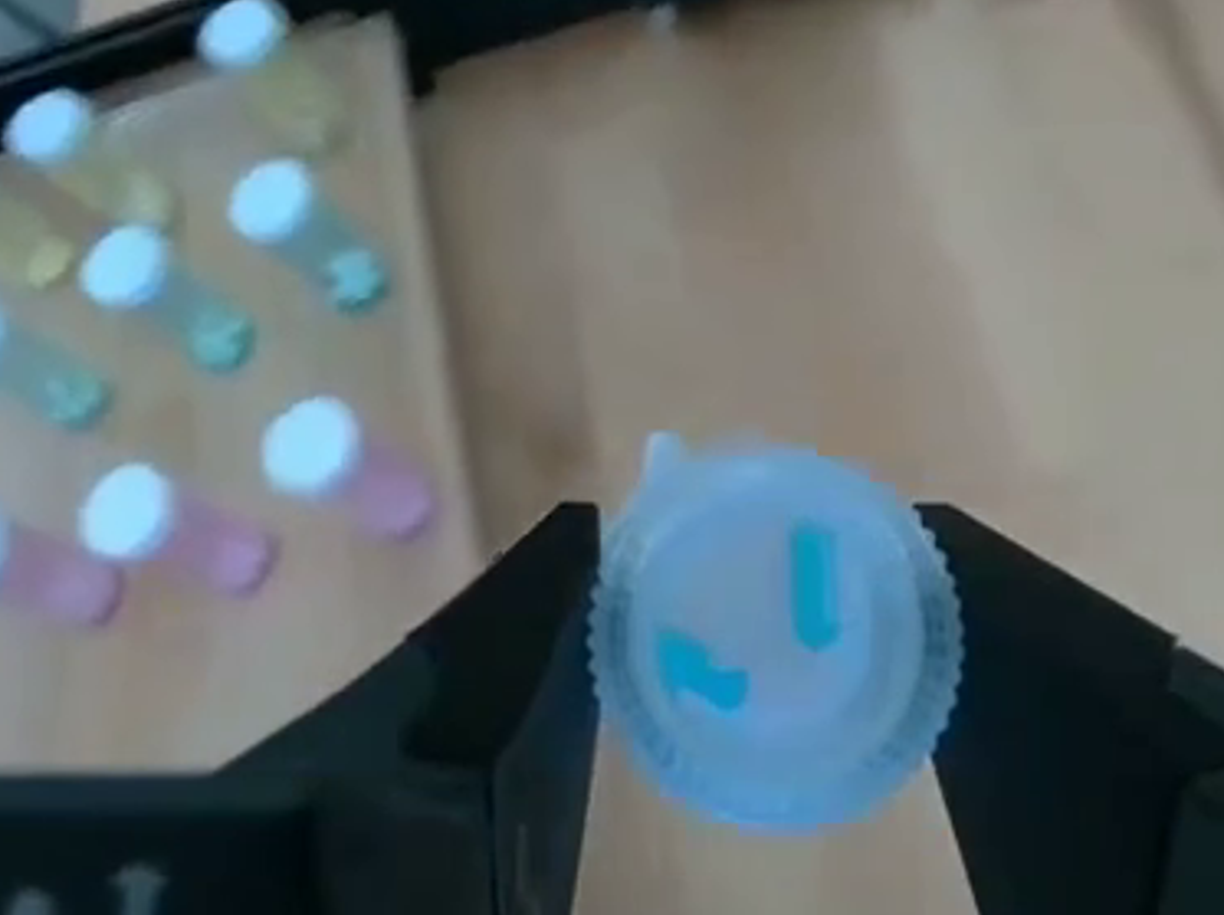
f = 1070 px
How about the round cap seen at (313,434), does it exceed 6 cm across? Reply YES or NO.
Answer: NO
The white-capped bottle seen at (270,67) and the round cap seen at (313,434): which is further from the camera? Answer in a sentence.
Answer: Between the white-capped bottle seen at (270,67) and the round cap seen at (313,434), the object deeper in the scene is the white-capped bottle.
